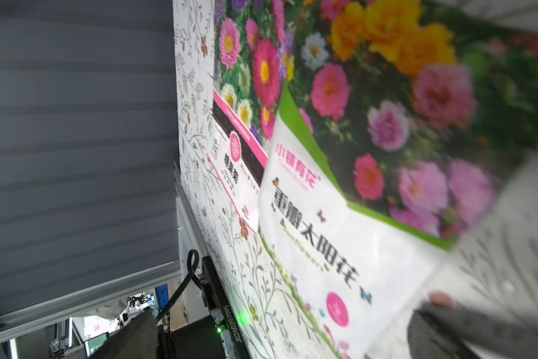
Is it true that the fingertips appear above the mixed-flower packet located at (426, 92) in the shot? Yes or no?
No.
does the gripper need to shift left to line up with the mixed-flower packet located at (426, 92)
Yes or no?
No.
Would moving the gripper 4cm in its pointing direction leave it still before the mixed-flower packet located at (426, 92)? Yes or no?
No.
